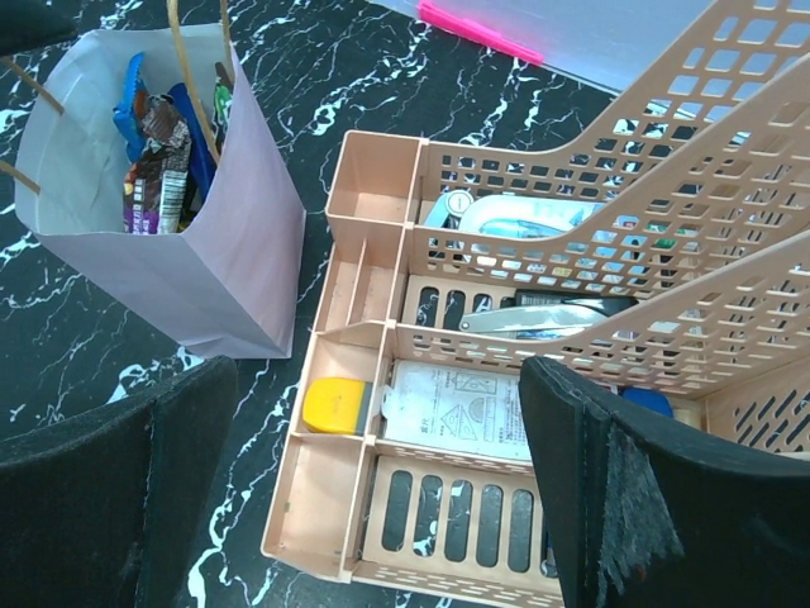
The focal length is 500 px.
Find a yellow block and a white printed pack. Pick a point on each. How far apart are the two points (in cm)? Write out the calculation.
Yellow block: pixel (332, 405), depth ~ 36.2 cm
White printed pack: pixel (458, 412), depth ~ 39.4 cm
Gap across the image ~ 9.6 cm
Depth gap = 39.4 - 36.2 = 3.2 cm
Straight-line distance = sqrt(gap across the image**2 + depth gap**2) = sqrt(9.6**2 + 3.2**2) = 10.1 cm
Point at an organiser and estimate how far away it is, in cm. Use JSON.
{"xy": [373, 171], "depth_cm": 45.3}
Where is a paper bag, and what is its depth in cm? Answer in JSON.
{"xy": [209, 272], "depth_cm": 27.4}
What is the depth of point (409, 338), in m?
0.368
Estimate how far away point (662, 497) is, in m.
0.073
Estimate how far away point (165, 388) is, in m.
0.110
